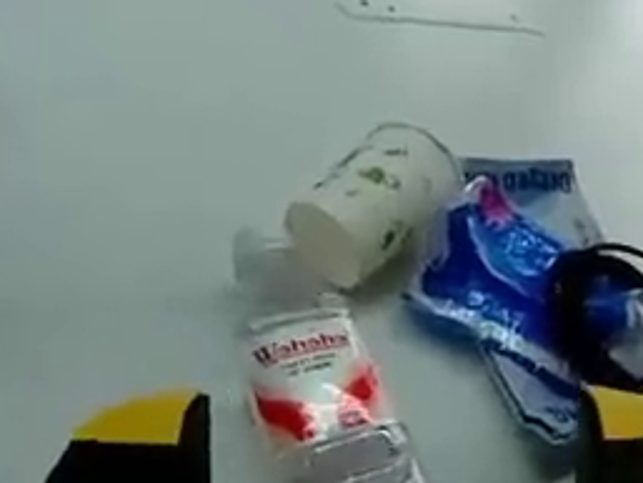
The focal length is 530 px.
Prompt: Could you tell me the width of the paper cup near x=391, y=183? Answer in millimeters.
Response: Close to 51 millimeters.

